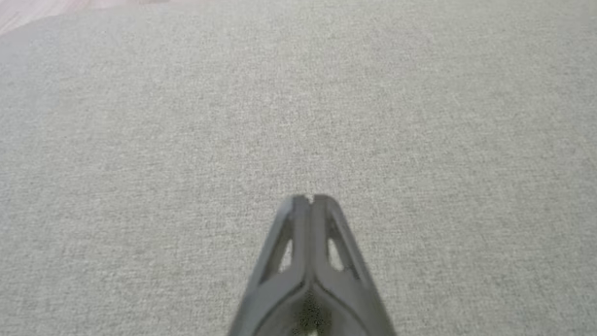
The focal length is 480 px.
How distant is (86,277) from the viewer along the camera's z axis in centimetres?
20.9

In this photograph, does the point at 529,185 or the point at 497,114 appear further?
the point at 497,114

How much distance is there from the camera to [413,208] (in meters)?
0.221

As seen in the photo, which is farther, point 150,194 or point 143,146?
point 143,146

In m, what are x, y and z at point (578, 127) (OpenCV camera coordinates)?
(0.150, -0.022, 0.250)

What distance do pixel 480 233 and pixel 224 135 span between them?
14.5 cm

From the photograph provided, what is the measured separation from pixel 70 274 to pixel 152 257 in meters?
0.036

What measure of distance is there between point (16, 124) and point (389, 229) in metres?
0.245

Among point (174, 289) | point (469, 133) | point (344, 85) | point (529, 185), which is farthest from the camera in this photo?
point (344, 85)

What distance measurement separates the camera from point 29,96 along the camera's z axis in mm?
329

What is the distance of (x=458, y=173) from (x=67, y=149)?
0.217 meters

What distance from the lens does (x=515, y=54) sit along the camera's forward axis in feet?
1.007

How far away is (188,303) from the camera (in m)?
0.196

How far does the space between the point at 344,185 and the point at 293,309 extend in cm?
16.0

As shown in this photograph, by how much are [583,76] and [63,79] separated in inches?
13.66

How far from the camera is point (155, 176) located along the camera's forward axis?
25.0 centimetres

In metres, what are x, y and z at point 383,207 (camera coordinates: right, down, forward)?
(0.040, 0.019, 0.223)

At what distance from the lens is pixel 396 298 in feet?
0.626

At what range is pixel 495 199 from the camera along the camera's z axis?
8.68 inches

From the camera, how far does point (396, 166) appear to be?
0.241m

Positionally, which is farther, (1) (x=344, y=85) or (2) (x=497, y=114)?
(1) (x=344, y=85)

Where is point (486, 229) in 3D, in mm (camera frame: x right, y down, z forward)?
(84, 28, 209)

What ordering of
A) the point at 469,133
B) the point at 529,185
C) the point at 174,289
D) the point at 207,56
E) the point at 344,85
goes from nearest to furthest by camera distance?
the point at 174,289, the point at 529,185, the point at 469,133, the point at 344,85, the point at 207,56
